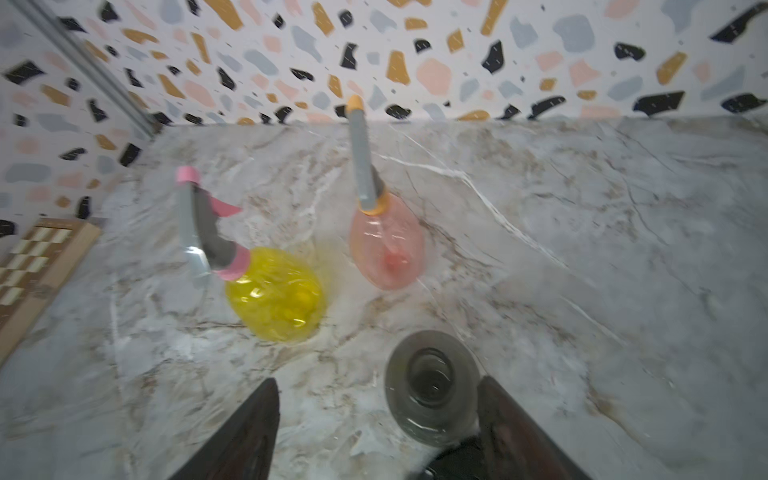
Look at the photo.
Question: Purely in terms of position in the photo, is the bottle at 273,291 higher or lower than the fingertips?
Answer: Higher.

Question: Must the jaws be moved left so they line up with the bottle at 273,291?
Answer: Yes.

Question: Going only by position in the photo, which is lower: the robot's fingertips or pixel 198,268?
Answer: The robot's fingertips.

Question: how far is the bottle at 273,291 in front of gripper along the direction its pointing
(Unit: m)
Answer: 0.151m.

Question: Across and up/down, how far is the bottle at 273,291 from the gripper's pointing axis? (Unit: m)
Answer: Left by 0.105m, down by 0.073m.

